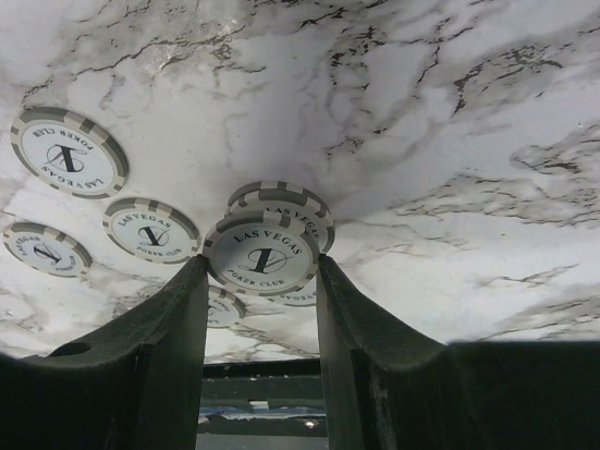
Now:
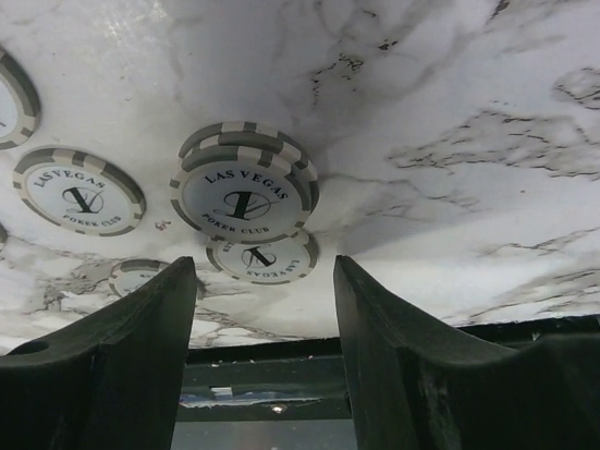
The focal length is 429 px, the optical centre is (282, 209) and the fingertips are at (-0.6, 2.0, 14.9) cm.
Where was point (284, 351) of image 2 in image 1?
[314, 367]
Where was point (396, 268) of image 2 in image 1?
[406, 296]
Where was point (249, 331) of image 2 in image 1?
[283, 348]
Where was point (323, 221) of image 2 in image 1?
[342, 255]
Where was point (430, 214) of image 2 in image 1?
[429, 251]
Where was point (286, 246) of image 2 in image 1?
[311, 274]
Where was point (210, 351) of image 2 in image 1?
[249, 365]
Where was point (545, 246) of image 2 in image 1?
[532, 280]
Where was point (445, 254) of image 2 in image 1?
[447, 284]
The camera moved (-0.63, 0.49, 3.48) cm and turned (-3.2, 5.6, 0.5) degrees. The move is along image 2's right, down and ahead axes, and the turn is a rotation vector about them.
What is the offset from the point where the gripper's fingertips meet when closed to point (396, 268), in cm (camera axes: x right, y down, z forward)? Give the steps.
Match in image 1: (406, 296)
Lens distortion: small
Without the rotation = (406, 296) rotated by (3.2, -5.6, -0.5) degrees = (361, 269)
Shift in x = 361 - 396 = -35 px
Pixels from centre = 361 - 282 = 79 px
Depth = (focal length · move right - pixels from centre · move ahead) / shift = (429 · (-0.63) - 79 · 3.48) / (-35) = (-270.27 - 274.92) / (-35) = -545.19 / (-35) = 15.6 cm
Right of the camera = (x - centre x) · depth / focal length = (396 - 282) · 15.6 / 429 = 4.1 cm
Down from the camera = (y - centre y) · depth / focal length = (268 - 209) · 15.6 / 429 = 2.1 cm
From the fingertips = (right, down, depth) - fingertips = (4.1, 2.1, 15.6) - (-0.6, 2.0, 14.9) = (4.7, 0.1, 0.7) cm
Between the fingers? maybe
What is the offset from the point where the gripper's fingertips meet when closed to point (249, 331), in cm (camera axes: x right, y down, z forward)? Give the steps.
Match in image 1: (283, 348)
Lens distortion: small
Without the rotation = (283, 348) rotated by (3.2, -5.6, -0.5) degrees = (242, 323)
Shift in y = 323 - 331 = -8 px, too small to triangulate
Estimated depth ≈ 21.7 cm
Right of the camera = (x - centre x) · depth / focal length = (249 - 282) · 21.7 / 429 = -1.7 cm
Down from the camera = (y - centre y) · depth / focal length = (331 - 209) · 21.7 / 429 = 6.2 cm
From the fingertips = (right, down, depth) - fingertips = (-1.7, 6.2, 21.7) - (-0.6, 2.0, 14.9) = (-1.1, 4.2, 6.8) cm
Between the fingers? no
